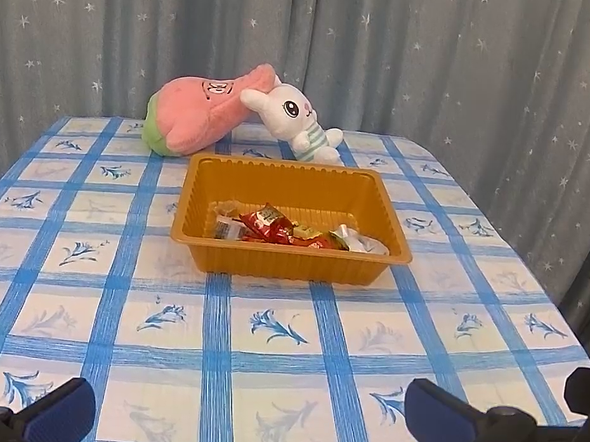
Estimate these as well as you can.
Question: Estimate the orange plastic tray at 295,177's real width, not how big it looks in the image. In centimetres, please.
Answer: About 27.0 centimetres

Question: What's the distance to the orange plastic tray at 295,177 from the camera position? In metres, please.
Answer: About 0.663 metres

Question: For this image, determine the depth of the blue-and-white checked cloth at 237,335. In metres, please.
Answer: About 0.480 metres

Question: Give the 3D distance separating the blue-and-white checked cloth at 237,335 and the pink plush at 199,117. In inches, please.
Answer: About 16.0 inches

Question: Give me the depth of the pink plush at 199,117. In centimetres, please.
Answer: About 73.4 centimetres

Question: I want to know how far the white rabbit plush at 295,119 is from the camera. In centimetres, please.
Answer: About 73.8 centimetres

